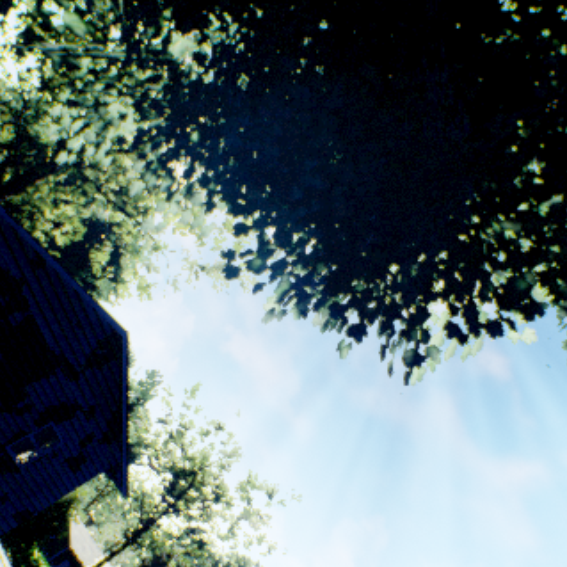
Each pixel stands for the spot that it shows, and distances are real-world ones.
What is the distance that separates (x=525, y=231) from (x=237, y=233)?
3059 millimetres

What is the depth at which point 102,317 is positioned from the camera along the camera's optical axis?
17.9 metres

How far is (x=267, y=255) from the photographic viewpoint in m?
5.59

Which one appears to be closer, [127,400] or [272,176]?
[272,176]

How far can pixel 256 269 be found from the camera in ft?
21.9

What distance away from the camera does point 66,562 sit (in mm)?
61102

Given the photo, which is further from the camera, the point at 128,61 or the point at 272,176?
the point at 128,61

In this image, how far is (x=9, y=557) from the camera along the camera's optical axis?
46.9 metres

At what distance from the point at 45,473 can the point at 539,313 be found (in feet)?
57.5

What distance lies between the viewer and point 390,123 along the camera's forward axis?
6.33 m

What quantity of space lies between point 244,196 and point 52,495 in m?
16.9

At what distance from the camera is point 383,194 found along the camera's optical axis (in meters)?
6.51

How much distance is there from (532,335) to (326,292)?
2.58m

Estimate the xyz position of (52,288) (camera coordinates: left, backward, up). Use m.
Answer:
(6.64, -16.68, -0.27)

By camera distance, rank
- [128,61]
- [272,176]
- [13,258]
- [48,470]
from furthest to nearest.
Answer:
[48,470] → [13,258] → [128,61] → [272,176]

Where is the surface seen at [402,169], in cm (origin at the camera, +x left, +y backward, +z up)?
(-130, -645, 118)

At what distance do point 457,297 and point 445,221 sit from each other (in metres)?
0.80

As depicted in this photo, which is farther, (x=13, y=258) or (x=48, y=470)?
(x=48, y=470)

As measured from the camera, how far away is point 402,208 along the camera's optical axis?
6.39m

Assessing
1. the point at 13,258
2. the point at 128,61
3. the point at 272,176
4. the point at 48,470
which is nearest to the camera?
the point at 272,176

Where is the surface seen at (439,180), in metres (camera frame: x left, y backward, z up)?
(-1.58, -5.96, 0.99)

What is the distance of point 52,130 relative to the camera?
1440 cm

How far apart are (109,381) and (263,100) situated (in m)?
15.0
